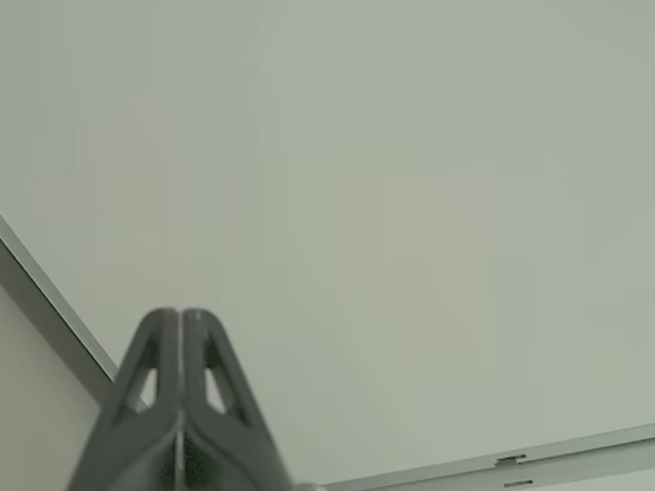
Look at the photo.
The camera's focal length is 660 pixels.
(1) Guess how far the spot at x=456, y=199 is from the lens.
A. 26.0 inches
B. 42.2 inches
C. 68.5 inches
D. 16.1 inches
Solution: A.
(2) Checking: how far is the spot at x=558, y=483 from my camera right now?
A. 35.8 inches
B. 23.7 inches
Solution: A.
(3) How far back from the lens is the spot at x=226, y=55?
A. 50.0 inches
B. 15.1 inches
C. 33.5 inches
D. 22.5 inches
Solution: D.
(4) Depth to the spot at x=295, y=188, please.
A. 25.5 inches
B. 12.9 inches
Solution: A.
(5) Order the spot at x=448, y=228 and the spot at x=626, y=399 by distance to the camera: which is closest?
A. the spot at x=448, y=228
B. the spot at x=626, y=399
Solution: A.
